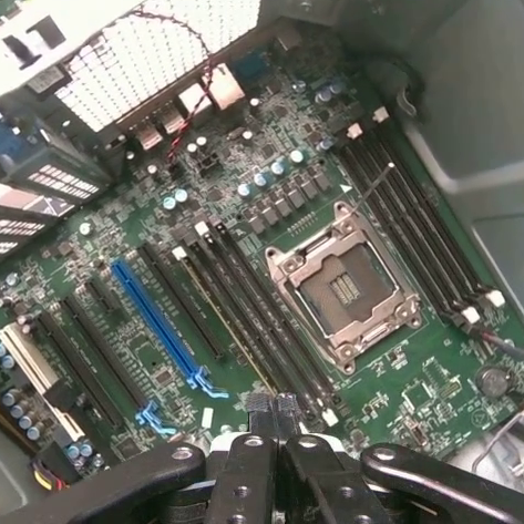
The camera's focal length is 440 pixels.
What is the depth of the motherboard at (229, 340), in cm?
29.8
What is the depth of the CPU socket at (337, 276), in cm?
30.2
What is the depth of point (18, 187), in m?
0.199
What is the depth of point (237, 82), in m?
0.286
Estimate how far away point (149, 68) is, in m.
0.220
